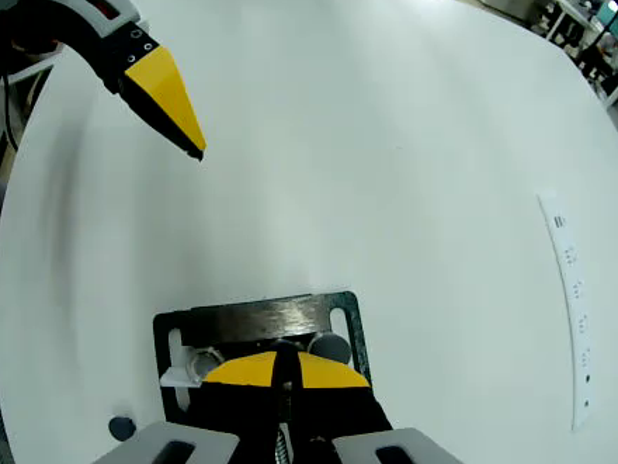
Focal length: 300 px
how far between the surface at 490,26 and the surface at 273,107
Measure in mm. 526 mm.
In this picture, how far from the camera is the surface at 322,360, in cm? 10.2 cm.
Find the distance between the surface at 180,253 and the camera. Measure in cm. 19.4 cm.
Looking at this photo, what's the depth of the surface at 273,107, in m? 0.247 m.
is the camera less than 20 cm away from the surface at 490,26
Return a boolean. False
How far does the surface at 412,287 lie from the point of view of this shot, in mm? 210 mm.
